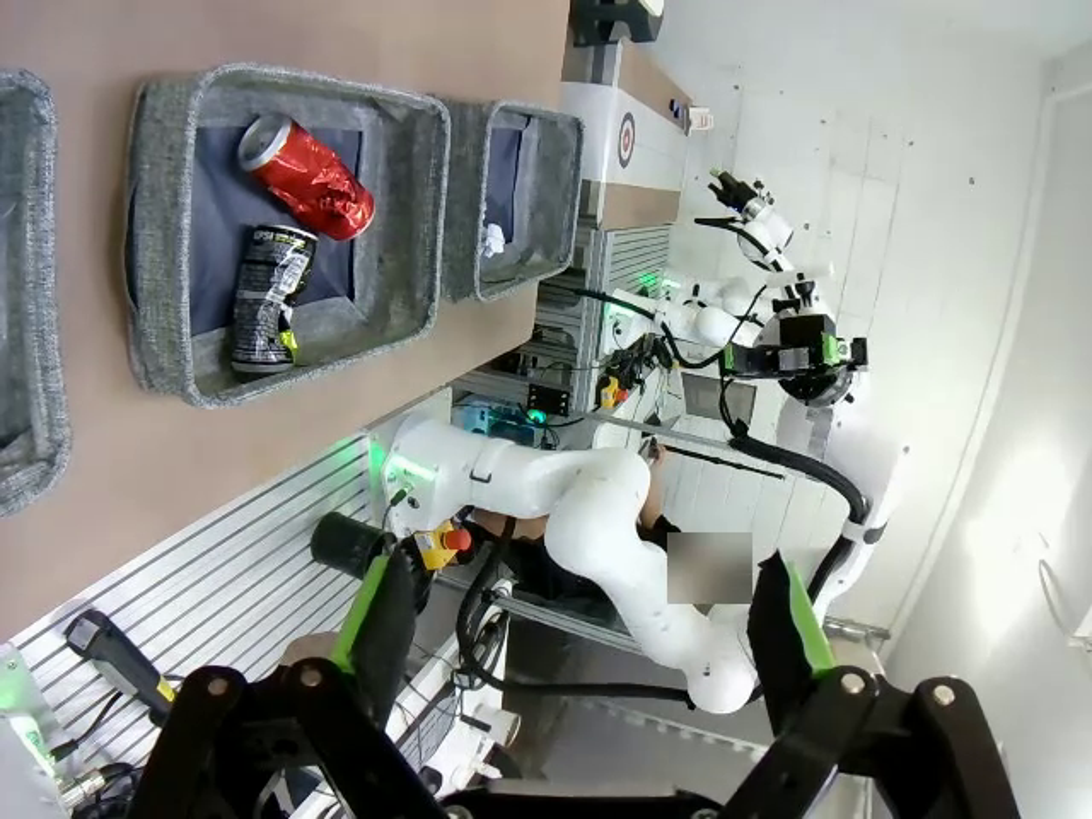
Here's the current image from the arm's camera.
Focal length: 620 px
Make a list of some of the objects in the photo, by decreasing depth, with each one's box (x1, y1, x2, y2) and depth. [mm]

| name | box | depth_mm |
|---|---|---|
| red emergency stop button | [442, 529, 473, 551] | 1074 |
| gray fabric basket | [444, 99, 584, 302] | 849 |
| gray fabric basket | [126, 63, 450, 406] | 528 |
| black soda can | [232, 225, 317, 377] | 417 |
| red crushed can | [237, 114, 374, 241] | 411 |

